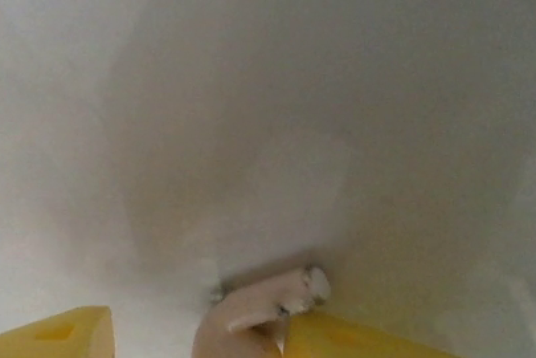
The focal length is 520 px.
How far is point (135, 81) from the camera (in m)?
0.071
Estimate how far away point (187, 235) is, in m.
0.086
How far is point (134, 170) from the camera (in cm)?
8.1
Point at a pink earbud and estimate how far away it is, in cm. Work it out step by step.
Location: (245, 338)
Edge pixels: (219, 301), (282, 343)
Apparent size = √((282 - 219)² + (343 - 301)²) = 76 px
Actual size ≈ 1.3 cm
Distance from the camera = focal length · actual size / apparent size = 520 · 1.3 / 76 = 8.9 cm
